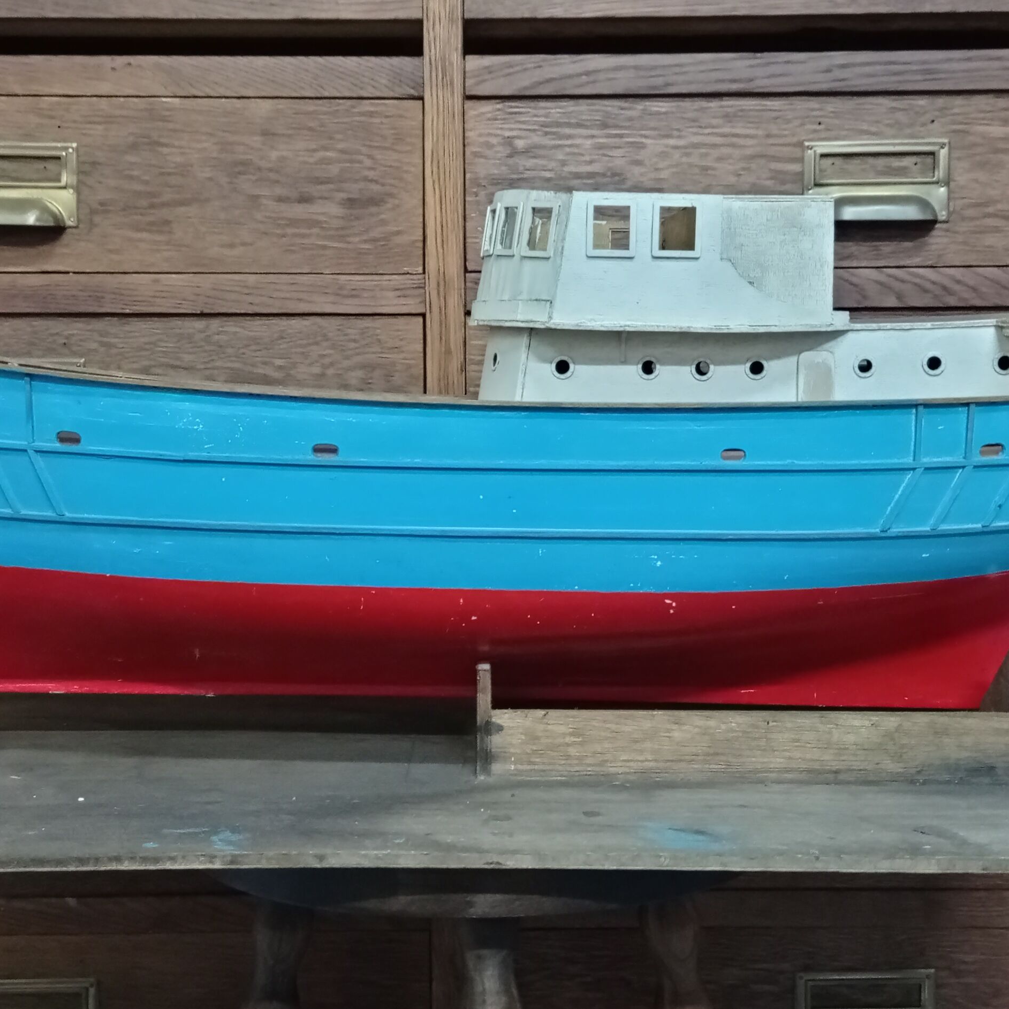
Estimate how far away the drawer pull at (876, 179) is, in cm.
108.8
